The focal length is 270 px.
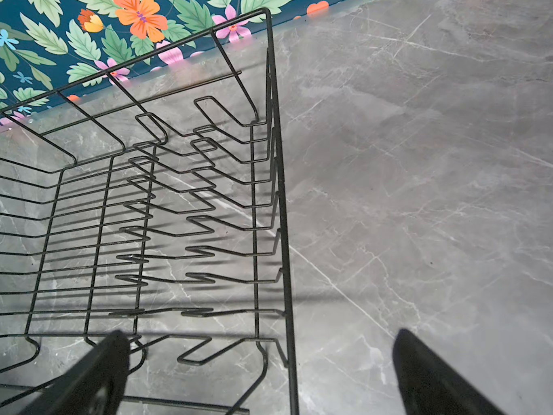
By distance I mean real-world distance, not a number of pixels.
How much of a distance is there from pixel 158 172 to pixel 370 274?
0.301 meters

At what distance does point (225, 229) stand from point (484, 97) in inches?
11.94

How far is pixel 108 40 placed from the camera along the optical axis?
15.65 inches

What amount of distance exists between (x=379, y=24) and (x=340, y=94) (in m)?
0.102

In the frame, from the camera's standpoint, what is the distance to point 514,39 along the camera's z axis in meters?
0.296

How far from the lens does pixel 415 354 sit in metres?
0.086

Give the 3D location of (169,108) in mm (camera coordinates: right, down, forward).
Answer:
(-169, -147, 407)

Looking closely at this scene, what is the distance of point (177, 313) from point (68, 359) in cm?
17.2

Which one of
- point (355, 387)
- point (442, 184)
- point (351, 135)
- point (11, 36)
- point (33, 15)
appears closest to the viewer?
point (355, 387)

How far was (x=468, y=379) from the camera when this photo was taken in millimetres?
239

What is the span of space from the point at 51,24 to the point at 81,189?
0.236 meters

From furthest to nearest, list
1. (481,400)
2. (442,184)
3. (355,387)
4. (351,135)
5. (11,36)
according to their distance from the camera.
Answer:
1. (11,36)
2. (351,135)
3. (442,184)
4. (355,387)
5. (481,400)

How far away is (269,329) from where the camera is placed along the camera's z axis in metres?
0.289

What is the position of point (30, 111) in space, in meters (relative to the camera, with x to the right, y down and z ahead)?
(-0.528, -0.191, 0.522)

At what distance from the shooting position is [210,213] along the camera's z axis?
0.341 metres

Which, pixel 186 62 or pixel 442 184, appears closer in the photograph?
pixel 442 184

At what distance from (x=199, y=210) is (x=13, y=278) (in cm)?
35.0

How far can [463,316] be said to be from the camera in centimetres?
25.1

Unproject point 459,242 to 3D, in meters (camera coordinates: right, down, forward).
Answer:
(0.162, 0.029, 0.264)

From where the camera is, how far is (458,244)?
0.867 feet

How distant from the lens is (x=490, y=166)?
0.273 metres

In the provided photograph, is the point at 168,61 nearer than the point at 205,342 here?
No

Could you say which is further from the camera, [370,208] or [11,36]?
[11,36]
